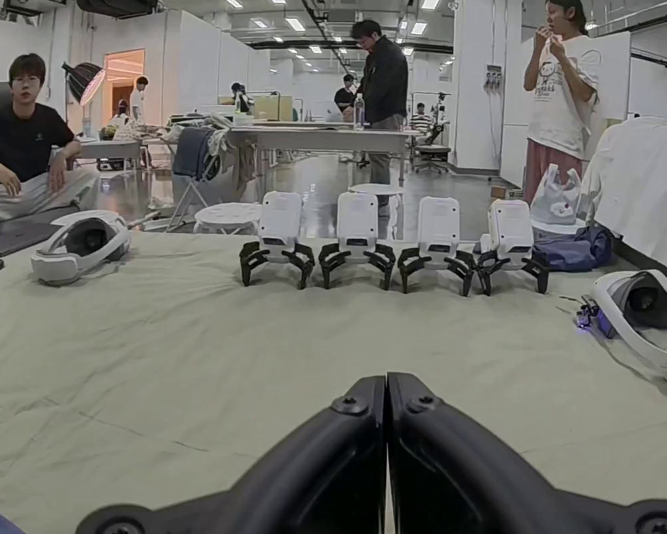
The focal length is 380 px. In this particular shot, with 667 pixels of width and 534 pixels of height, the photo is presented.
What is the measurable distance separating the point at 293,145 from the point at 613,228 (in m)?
1.960

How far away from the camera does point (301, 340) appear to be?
59.9cm

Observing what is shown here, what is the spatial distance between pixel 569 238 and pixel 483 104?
17.422 feet

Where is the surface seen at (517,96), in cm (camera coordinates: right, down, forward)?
(250.9, -232.6, 444.4)

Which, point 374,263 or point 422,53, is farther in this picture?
point 422,53

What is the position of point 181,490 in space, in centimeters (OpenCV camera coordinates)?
(-15.6, 22.2, 32.3)

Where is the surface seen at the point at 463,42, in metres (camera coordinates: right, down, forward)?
(1.976, -3.512, 4.998)

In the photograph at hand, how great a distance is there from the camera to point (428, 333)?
23.88 inches

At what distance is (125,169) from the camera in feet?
17.074

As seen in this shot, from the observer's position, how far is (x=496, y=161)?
17.907 ft

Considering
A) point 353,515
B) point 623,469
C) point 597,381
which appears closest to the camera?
point 353,515

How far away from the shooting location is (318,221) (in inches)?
129.28

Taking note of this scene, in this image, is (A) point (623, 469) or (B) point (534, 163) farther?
(B) point (534, 163)

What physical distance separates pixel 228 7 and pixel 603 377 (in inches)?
358.98

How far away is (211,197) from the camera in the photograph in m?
2.688

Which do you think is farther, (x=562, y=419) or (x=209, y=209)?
(x=209, y=209)

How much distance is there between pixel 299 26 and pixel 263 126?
635.4 cm

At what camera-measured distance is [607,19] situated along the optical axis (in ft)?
17.431

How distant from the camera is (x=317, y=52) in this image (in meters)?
7.232

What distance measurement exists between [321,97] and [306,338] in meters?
7.651

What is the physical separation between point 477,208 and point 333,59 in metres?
5.397

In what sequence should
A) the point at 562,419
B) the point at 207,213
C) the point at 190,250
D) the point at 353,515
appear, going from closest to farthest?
the point at 353,515 < the point at 562,419 < the point at 190,250 < the point at 207,213

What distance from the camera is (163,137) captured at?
7.644 ft
